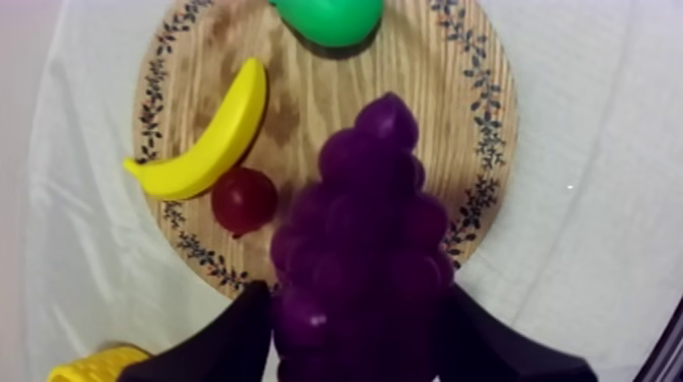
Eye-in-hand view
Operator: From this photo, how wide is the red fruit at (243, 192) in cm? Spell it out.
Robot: Five centimetres
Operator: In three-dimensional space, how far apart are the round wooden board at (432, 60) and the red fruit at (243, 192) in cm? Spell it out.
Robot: Seventeen centimetres
